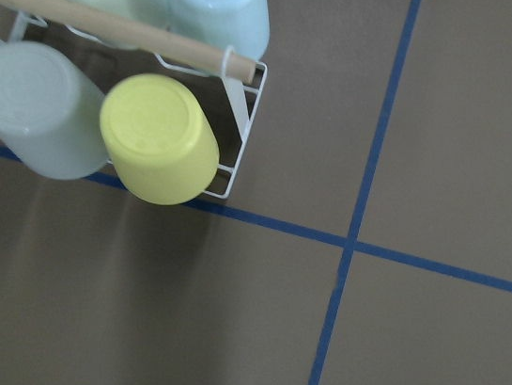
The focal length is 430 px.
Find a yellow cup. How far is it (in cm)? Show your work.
Location: (157, 133)
Endpoints: (112, 158), (205, 119)
Apparent size = sqrt((205 - 112)^2 + (158 - 119)^2) = 101 px
Real size: about 5.8 cm
Distance = focal length * real size / apparent size = 430 * 5.8 / 101 = 24.7 cm
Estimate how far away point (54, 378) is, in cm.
38.7
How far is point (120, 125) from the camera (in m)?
0.244
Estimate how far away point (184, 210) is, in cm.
40.2
